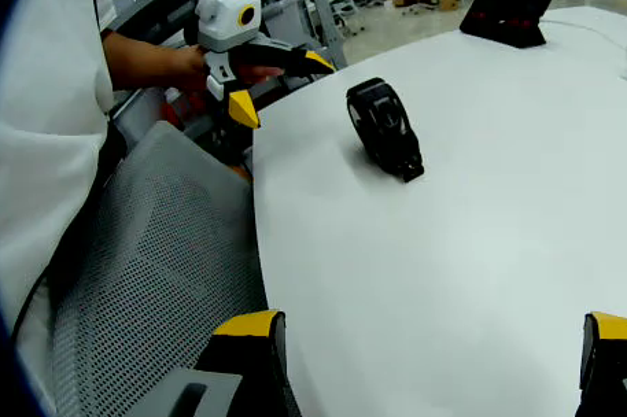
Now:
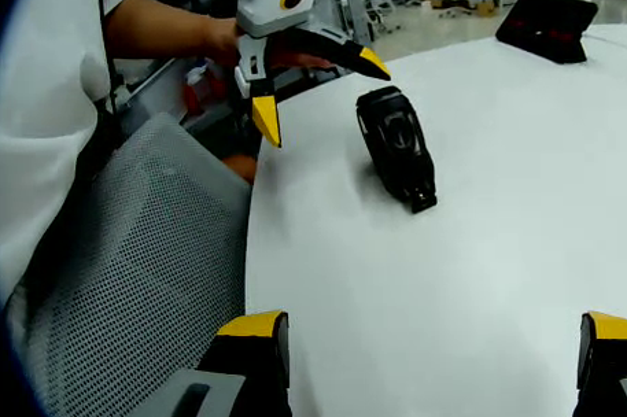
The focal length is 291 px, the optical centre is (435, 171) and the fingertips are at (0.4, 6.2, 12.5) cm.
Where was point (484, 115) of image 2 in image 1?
[457, 99]
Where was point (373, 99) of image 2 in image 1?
[361, 90]
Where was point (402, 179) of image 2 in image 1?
[392, 154]
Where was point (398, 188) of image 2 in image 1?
[389, 163]
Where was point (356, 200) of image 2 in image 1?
[352, 179]
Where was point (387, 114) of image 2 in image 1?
[375, 100]
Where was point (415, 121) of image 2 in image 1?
[399, 104]
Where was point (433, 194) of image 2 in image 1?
[421, 164]
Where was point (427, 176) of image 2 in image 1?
[414, 151]
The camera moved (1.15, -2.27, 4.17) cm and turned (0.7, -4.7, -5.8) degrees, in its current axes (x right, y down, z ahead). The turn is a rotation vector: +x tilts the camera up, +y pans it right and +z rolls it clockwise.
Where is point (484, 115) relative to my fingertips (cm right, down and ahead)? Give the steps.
Match in image 1: (457, 99)
Lens distortion: too large to triangulate
Depth by eye ~ 33.6 cm
Right of the camera ~ 5.9 cm
Down from the camera ~ -6.6 cm
From the fingertips = (right, down, depth) - fingertips = (5.9, -6.6, 33.6) - (0.4, 6.2, 12.5) = (5.5, -12.8, 21.1) cm
Between the fingers? no
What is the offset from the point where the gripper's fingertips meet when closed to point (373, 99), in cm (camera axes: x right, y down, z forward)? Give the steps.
Match in image 1: (361, 90)
Lens distortion: small
With the camera's turn undone = (361, 90) rotated by (-0.7, 4.7, 5.8) degrees = (394, 89)
Parallax in x = 394 - 373 = 21 px
Pixels from centre = 394 - 435 = -41 px
Depth = (focal length * move right - pixels from centre * move ahead) / parallax = (291 * 1.15 - (-41) * 4.17) / 21 = (334.65 - (-170.97)) / 21 = 505.62 / 21 = 24.1 cm
Right of the camera ~ -5.3 cm
Down from the camera ~ -6.2 cm
From the fingertips = (right, down, depth) - fingertips = (-5.3, -6.2, 24.1) - (0.4, 6.2, 12.5) = (-5.7, -12.4, 11.6) cm
Between the fingers? no
